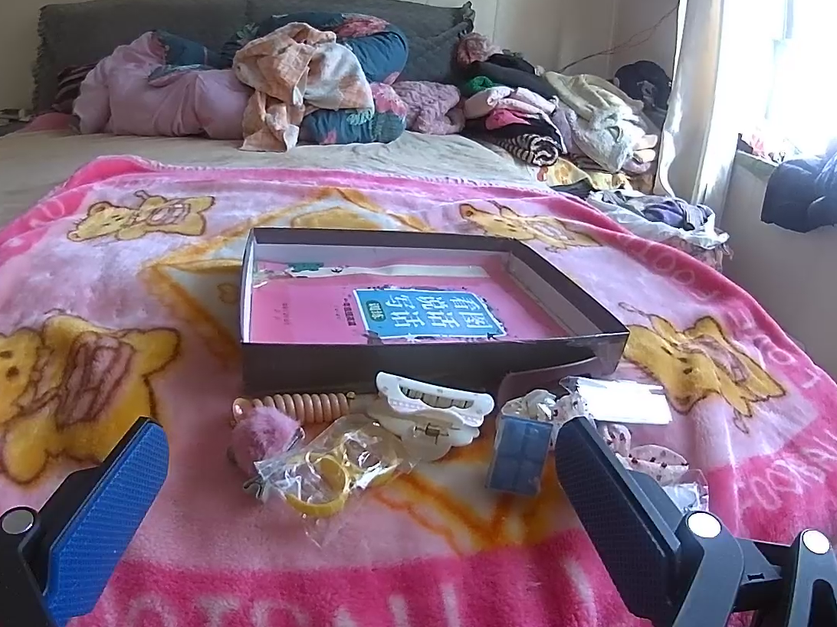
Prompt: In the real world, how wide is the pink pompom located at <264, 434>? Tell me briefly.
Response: Around 2.6 centimetres, I'd say.

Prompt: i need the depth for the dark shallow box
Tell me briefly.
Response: Around 32.2 centimetres.

